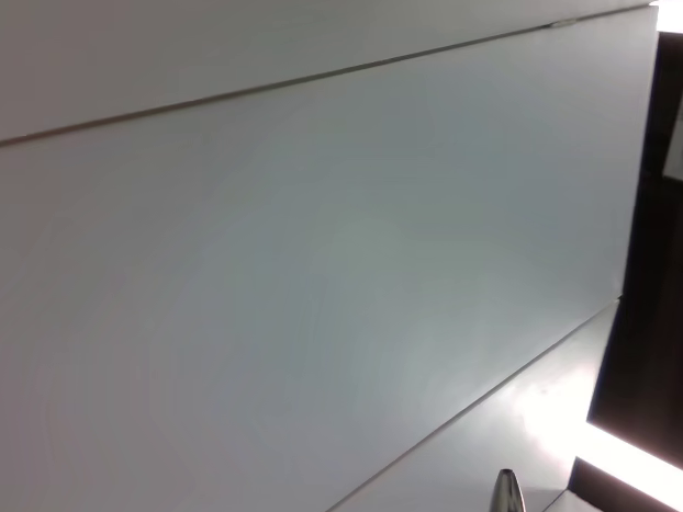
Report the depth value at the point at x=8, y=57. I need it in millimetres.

It's roughly 328 millimetres from the lens.

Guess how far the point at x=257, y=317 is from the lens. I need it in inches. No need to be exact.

Depth: 19 inches.

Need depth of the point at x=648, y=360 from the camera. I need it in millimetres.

I'd say 3006 millimetres.

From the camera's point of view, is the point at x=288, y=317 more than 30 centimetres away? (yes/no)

Yes

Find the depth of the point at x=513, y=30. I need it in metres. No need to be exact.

That's 0.60 metres.

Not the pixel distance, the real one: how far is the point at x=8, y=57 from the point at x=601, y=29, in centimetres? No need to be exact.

Somewhere around 58 centimetres.

